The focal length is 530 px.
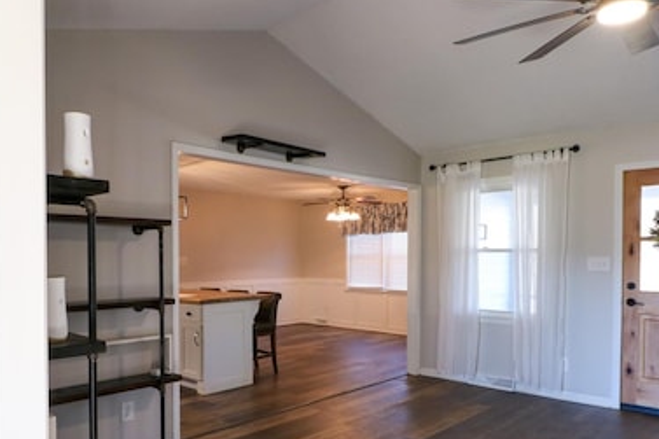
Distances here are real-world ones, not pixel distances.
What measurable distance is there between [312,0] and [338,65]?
110cm

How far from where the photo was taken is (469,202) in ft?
18.6

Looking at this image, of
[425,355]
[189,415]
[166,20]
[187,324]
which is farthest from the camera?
[425,355]

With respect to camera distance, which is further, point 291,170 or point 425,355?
point 425,355

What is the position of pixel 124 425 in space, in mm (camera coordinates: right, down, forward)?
(-1323, 1333, 3157)

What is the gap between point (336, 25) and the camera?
4.17m

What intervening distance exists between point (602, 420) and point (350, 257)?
5.81 meters

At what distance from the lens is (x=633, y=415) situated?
15.2 feet

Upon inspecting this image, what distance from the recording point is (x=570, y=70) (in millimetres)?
4424

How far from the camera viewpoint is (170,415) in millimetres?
3432

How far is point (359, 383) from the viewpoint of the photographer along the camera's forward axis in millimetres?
5473

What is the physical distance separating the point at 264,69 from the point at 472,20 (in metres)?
1.55

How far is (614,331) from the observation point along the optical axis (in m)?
4.88

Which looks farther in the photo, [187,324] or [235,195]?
[235,195]

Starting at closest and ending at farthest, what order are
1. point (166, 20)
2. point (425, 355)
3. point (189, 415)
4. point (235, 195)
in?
point (166, 20) < point (189, 415) < point (425, 355) < point (235, 195)

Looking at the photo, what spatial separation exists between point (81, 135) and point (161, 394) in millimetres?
1942

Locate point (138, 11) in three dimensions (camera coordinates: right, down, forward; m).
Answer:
(-1.12, -1.20, 3.08)

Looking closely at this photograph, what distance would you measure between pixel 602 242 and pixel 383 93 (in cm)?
236

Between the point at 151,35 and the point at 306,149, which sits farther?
the point at 306,149

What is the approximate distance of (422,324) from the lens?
5992 millimetres

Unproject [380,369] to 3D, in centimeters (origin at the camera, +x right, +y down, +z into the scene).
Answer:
(58, 179, 618)

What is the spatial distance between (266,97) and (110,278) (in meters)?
1.95

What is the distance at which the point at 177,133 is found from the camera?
11.8 feet
